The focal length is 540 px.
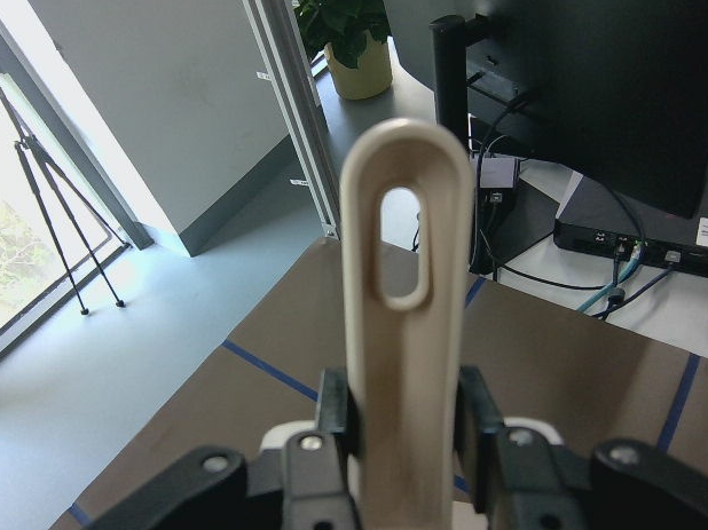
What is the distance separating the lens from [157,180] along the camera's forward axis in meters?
1.773

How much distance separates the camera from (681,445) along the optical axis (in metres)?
0.481

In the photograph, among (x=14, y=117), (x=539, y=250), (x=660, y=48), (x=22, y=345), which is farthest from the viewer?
(x=22, y=345)

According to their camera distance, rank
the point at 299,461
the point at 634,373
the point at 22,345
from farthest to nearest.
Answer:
the point at 22,345 > the point at 634,373 > the point at 299,461

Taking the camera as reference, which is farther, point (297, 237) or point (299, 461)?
point (297, 237)

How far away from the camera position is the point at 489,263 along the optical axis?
29.63 inches

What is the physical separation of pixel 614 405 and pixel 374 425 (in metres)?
0.443

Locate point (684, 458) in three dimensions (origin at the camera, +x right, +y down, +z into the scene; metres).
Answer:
(0.297, 0.174, 0.474)

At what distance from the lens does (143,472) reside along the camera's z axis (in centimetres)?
58.2

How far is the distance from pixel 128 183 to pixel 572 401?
1.665 m

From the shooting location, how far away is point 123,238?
209.5cm

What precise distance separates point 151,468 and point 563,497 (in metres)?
0.590

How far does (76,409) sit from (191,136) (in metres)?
0.944

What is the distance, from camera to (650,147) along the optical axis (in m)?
0.531

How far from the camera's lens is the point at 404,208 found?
2.833ft

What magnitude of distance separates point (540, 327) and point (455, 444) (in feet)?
1.572

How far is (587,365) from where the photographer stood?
0.552 meters

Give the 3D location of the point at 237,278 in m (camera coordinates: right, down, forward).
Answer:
(-0.409, 0.048, 1.892)

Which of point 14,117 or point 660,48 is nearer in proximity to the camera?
point 660,48

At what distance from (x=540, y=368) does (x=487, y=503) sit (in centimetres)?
47.8

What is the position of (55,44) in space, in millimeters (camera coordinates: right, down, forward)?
(-766, -568, 1380)

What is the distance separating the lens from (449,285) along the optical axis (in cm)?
13.8
